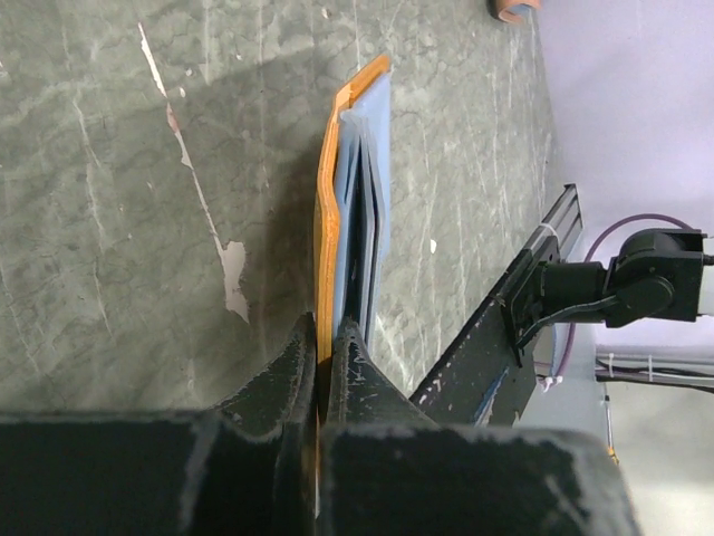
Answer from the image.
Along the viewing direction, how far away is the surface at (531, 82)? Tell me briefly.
The surface at (531, 82) is at a depth of 22.6 inches.
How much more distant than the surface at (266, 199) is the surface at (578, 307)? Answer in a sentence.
The camera's distance to the surface at (578, 307) is greater than its distance to the surface at (266, 199) by 10.0 inches.
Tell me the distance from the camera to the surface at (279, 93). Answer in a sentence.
The estimated depth of the surface at (279, 93) from the camera is 8.7 inches.
